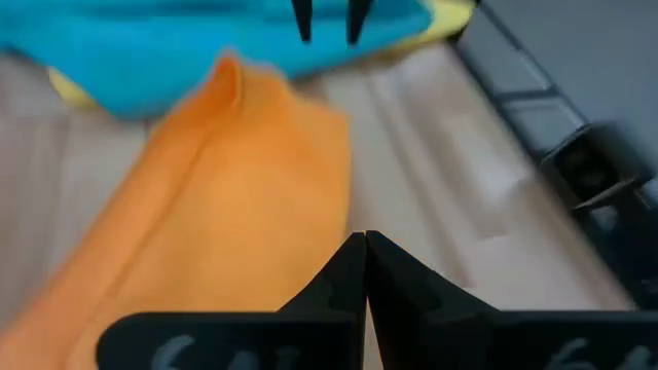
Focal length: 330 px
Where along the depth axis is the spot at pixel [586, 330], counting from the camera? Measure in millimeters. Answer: Approx. 34 mm.
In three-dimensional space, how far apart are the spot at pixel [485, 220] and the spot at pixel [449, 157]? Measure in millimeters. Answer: Approx. 56 mm.
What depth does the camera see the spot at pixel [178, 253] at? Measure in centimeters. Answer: Approx. 16.6 cm.
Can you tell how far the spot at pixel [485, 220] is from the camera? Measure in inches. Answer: Approx. 9.1 in.
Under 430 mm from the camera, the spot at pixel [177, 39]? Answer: Yes.
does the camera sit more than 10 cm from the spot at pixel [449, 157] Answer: Yes.
